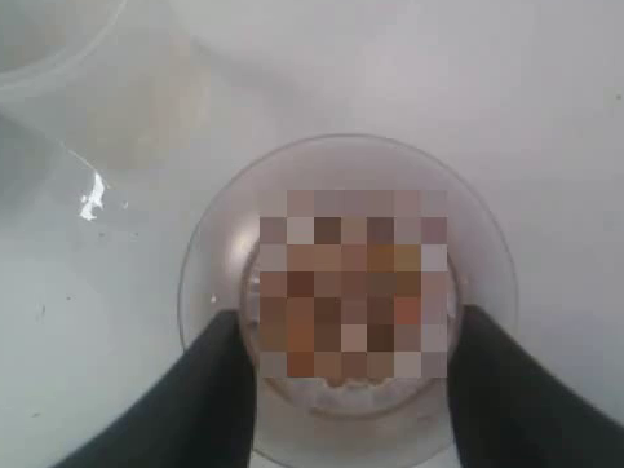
Q1. How far would I have to move to get from pixel (x=613, y=220) to pixel (x=591, y=105) in a straight line?
(A) 32 mm
(B) 66 mm
(C) 15 mm
A1. B

Q2. Find the distance between pixel (x=585, y=442) and the camera.
(A) 73 mm
(B) 294 mm
(C) 146 mm
(D) 590 mm
A2. A

Q3. Checking: how far is pixel (x=62, y=432) from my camera right now?
(A) 333 mm
(B) 718 mm
A3. A

